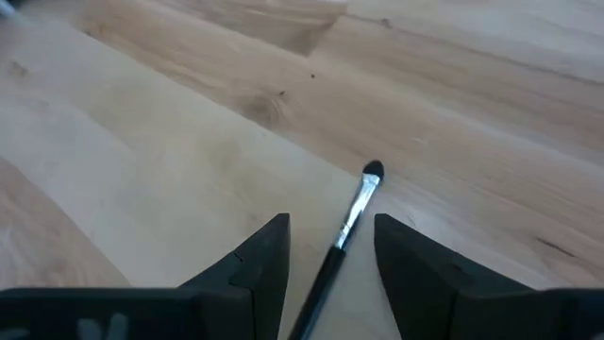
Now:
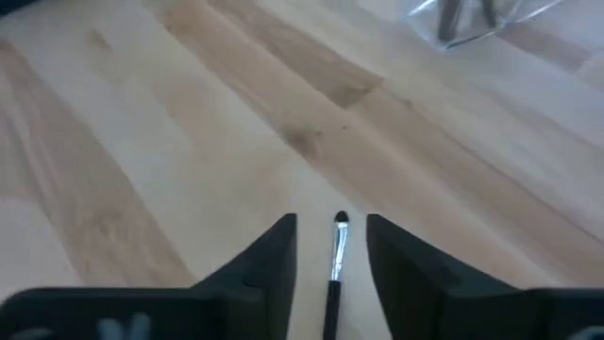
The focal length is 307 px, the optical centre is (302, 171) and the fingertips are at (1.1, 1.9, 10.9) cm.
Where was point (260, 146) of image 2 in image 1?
[212, 132]
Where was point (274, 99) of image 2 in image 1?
[218, 70]
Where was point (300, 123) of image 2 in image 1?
[256, 88]
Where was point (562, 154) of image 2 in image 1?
out of view
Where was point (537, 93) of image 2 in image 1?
out of view
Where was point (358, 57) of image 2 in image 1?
out of view
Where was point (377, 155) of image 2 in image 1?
[362, 98]
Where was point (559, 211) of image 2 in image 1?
out of view
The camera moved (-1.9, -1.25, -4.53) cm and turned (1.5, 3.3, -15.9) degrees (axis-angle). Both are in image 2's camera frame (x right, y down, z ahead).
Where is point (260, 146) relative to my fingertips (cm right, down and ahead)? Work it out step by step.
In image 1: (212, 132)
Lens distortion: small
With the camera's turn undone = (212, 132) rotated by (-1.5, -3.3, 15.9) degrees = (206, 114)
Parallax in x = 206 - 260 = -54 px
Pixels from centre = 206 - 302 = -96 px
Depth = (focal length · move right - pixels from centre · move ahead) / parallax = (307 · (-1.9) - (-96) · (-4.53)) / (-54) = (-583.3 - 434.88) / (-54) = -1018.18 / (-54) = 18.9 cm
Right of the camera = (x - centre x) · depth / focal length = (260 - 302) · 18.9 / 307 = -2.6 cm
Down from the camera = (y - centre y) · depth / focal length = (146 - 171) · 18.9 / 307 = -1.5 cm
Offset = (right, down, depth) - fingertips = (-2.6, -1.5, 18.9) - (1.1, 1.9, 10.9) = (-3.7, -3.4, 8.0) cm
Between the fingers? no
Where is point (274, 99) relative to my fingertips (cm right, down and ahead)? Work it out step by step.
In image 1: (218, 70)
Lens distortion: small
With the camera's turn undone = (218, 70) rotated by (-1.5, -3.3, 15.9) degrees = (230, 56)
Parallax in x = 230 - 274 = -44 px
Pixels from centre = 230 - 302 = -72 px
Depth = (focal length · move right - pixels from centre · move ahead) / parallax = (307 · (-1.9) - (-72) · (-4.53)) / (-44) = (-583.3 - 326.16) / (-44) = -909.46 / (-44) = 20.7 cm
Right of the camera = (x - centre x) · depth / focal length = (274 - 302) · 20.7 / 307 = -1.9 cm
Down from the camera = (y - centre y) · depth / focal length = (99 - 171) · 20.7 / 307 = -4.9 cm
Offset = (right, down, depth) - fingertips = (-1.9, -4.9, 20.7) - (1.1, 1.9, 10.9) = (-3.0, -6.8, 9.8) cm
Between the fingers? no
